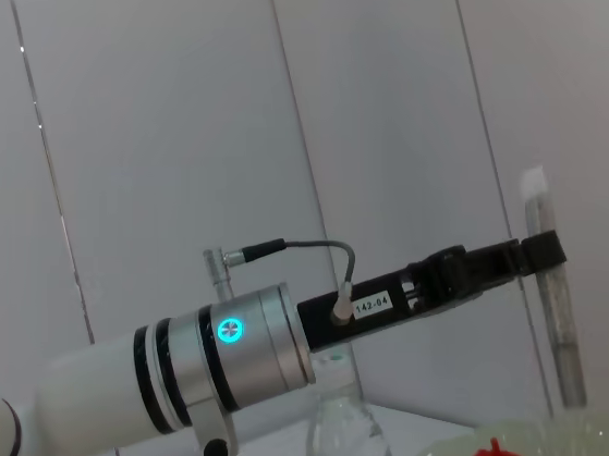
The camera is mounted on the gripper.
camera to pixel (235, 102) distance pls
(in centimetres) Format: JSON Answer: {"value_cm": 97.7}
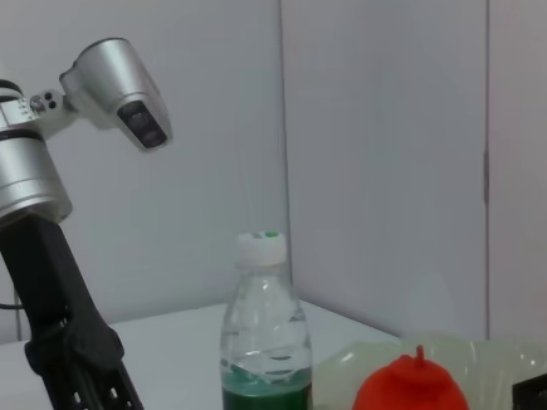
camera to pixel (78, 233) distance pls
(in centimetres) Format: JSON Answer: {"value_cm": 92.9}
